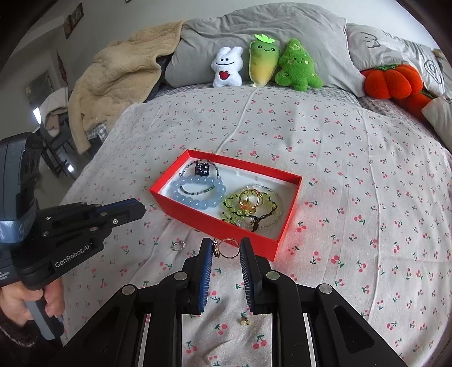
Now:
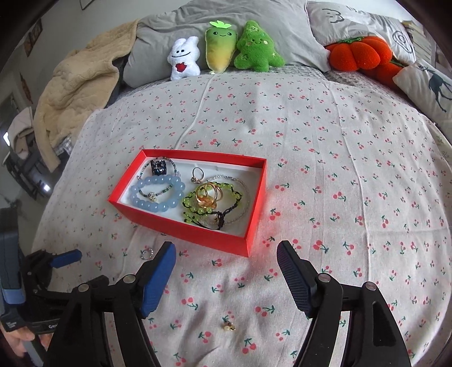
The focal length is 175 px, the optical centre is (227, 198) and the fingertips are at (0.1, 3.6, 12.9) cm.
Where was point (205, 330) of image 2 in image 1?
[222, 322]
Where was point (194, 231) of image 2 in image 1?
[231, 230]
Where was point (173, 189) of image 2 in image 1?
[215, 191]
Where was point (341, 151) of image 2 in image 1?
[366, 178]
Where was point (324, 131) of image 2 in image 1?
[353, 157]
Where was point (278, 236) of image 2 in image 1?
[301, 247]
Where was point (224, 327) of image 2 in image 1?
[241, 322]
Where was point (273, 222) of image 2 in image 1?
[299, 234]
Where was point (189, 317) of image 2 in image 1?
[209, 309]
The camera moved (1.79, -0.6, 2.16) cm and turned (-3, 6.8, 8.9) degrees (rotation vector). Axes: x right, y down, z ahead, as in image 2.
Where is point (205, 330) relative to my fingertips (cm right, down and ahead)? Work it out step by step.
Same point in image 1: (222, 322)
Lens distortion: too large to triangulate
Estimated depth ≈ 13.4 cm
Right of the camera ≈ -2.2 cm
Down from the camera ≈ 12.9 cm
From the fingertips = (right, down, depth) - fingertips = (-2.2, 12.9, 13.4) - (0.1, 3.6, 12.9) = (-2.3, 9.3, 0.5) cm
Between the fingers? no
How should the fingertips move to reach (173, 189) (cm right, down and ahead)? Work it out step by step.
Same point in image 1: (215, 191)
Lens distortion: too large to triangulate
Estimated depth ≈ 19.1 cm
Right of the camera ≈ -6.1 cm
Down from the camera ≈ -0.9 cm
From the fingertips = (right, down, depth) - fingertips = (-6.1, -0.9, 19.1) - (0.1, 3.6, 12.9) = (-6.2, -4.5, 6.2) cm
Between the fingers? no
